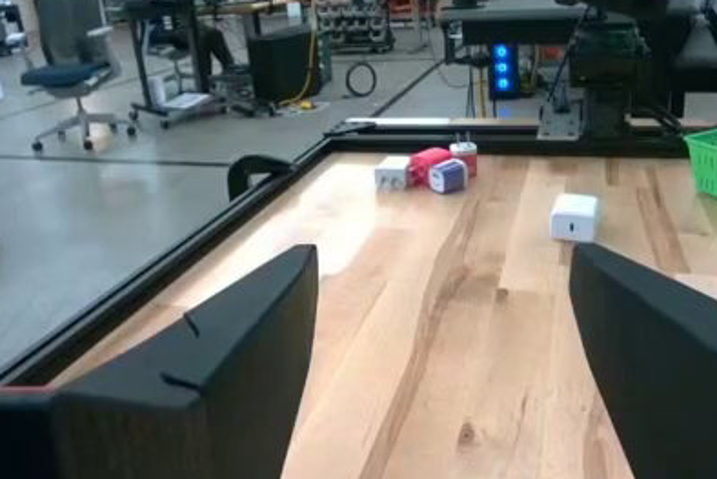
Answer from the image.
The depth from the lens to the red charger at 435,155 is 68.1 cm.
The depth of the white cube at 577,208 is 52.2 cm.
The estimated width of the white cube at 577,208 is 3.8 cm.
